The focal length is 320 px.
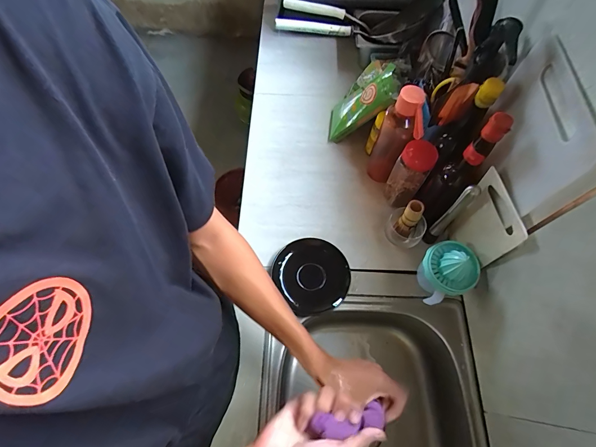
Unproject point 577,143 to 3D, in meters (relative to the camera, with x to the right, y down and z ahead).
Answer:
(0.341, -0.098, 0.380)

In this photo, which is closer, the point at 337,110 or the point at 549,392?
the point at 549,392

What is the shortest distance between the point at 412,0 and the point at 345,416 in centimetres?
103.1

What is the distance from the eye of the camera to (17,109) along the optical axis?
0.606 feet

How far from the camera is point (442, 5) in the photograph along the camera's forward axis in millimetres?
767

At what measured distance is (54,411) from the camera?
195 mm

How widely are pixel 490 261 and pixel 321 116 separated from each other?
545 millimetres

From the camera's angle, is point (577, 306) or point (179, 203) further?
point (577, 306)

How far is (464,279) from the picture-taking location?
554 millimetres

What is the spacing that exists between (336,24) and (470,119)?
45.4 cm

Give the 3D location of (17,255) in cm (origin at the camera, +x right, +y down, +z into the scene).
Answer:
(-16.1, 1.9, 18.5)

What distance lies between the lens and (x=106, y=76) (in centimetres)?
22.2

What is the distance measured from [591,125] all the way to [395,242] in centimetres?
37.6

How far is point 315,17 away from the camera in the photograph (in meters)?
0.855

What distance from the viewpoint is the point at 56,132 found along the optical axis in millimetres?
205

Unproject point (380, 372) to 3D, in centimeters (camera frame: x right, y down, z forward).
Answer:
(12.2, 21.9, 45.8)

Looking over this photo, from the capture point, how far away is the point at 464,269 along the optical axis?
548mm

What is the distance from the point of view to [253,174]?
0.765 metres

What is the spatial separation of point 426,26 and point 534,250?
68.7 cm

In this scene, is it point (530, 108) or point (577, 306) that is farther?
point (530, 108)

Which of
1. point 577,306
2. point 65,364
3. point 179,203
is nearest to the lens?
point 65,364

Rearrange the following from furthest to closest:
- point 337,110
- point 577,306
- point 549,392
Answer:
point 337,110 → point 549,392 → point 577,306

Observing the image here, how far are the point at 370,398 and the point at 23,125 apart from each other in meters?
0.456
